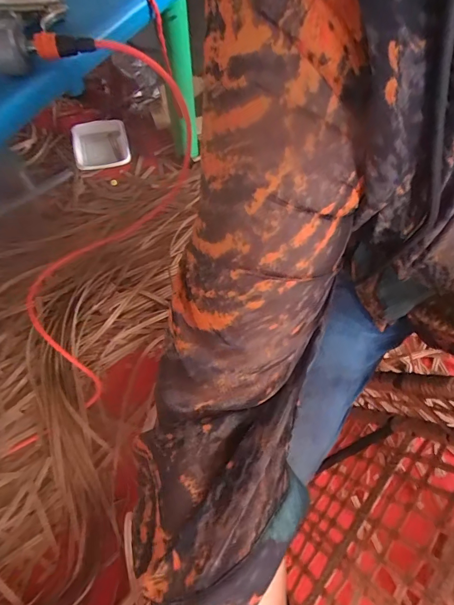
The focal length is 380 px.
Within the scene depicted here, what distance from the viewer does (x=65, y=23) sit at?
47.9 cm

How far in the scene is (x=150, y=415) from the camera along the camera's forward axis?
798 millimetres

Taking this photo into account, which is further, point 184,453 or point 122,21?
point 122,21

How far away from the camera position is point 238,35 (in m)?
0.140

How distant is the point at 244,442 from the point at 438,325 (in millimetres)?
262

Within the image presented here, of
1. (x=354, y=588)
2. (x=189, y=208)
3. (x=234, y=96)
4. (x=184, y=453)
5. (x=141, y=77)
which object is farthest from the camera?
(x=141, y=77)

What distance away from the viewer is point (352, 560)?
513 mm

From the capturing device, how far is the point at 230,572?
185 millimetres

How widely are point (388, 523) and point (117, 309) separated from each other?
25.08 inches

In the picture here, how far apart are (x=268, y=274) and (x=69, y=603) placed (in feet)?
2.677

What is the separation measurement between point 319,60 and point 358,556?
0.592m

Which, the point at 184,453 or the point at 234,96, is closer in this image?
the point at 234,96

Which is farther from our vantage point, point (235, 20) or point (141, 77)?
point (141, 77)

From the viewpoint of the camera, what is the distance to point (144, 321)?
841 mm

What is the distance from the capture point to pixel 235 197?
16.5cm

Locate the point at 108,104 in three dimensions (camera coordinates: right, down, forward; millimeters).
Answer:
(-354, -590, 1122)

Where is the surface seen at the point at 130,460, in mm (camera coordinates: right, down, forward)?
(-198, 324, 771)

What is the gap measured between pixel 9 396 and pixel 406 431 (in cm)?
75.8

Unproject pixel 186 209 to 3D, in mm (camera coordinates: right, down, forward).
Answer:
(-99, -225, 910)

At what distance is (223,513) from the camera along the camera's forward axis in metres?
0.190

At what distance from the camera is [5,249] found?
2.968 ft

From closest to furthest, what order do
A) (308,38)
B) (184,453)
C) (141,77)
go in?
(308,38)
(184,453)
(141,77)

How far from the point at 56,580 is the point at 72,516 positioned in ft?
0.345
